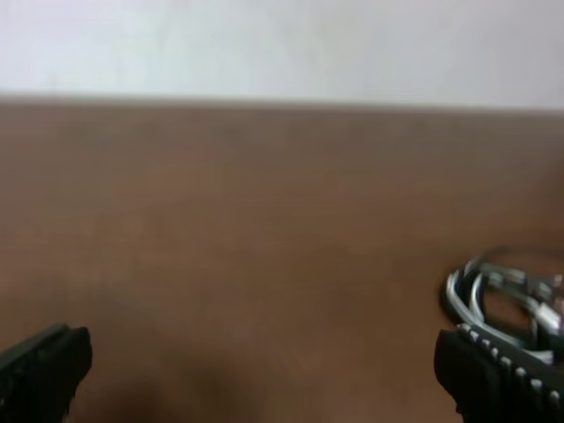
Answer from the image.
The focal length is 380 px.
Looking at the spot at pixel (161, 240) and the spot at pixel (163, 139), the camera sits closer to the spot at pixel (161, 240).
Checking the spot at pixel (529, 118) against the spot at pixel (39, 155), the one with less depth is the spot at pixel (39, 155).
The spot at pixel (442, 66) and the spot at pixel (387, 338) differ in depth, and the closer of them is the spot at pixel (387, 338).
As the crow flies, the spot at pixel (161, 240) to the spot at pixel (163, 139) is 18.8 centimetres.
